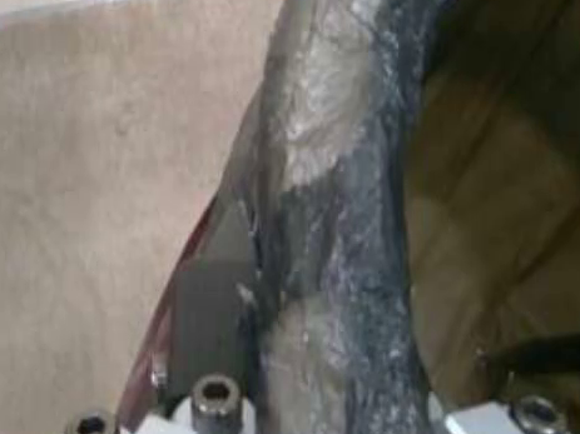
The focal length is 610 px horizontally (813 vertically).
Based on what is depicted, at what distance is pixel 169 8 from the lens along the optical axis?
81.7cm

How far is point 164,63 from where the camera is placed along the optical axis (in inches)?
29.92

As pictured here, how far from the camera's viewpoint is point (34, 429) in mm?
505

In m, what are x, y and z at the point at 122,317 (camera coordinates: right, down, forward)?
(-0.160, 0.072, 0.569)

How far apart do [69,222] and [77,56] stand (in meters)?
0.211

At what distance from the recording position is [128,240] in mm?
616

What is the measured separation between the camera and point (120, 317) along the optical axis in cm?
56.9

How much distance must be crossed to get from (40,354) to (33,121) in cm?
25.1

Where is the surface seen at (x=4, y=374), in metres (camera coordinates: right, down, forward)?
(-0.263, 0.110, 0.530)

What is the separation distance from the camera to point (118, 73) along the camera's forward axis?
748 millimetres

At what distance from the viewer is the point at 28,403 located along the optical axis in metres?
0.517

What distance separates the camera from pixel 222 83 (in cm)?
74.5

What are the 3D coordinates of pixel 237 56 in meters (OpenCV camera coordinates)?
(-0.067, -0.150, 0.770)

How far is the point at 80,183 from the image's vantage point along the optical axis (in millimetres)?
653
